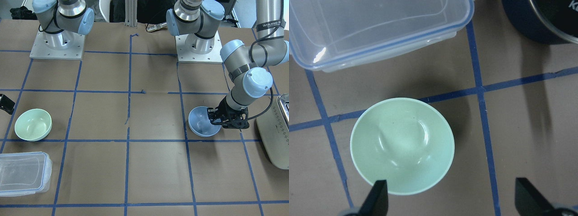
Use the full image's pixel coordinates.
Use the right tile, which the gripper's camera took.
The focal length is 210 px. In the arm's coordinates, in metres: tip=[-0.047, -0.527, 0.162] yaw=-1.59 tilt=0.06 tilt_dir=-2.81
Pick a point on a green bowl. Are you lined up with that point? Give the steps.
Green bowl: pixel (402, 146)
Spot straight below the gripper: (441, 134)
Gap right in the picture ≈ -0.060 m
Gap up in the picture ≈ -0.029 m
Picture right, in the arm's axes = (cos(yaw), sin(yaw)) = (cos(-1.59), sin(-1.59)) = (-0.019, -1.000)
Picture up, in the arm's axes = (-sin(yaw), cos(yaw)) = (1.000, -0.019)
Move = gap right × picture right + gap up × picture up = -0.060 × (-0.019, -1.000) + (-0.029) × (1.000, -0.019) = (-0.028, 0.061) m
Target = tip + move = (-0.047, -0.527) + (-0.028, 0.061) = (-0.075, -0.466) m
Distance to move = √((-0.028)² + 0.061²) = 0.067 m
Lined up (within 0.02 m)? 0.067 ≥ 0.02, so no
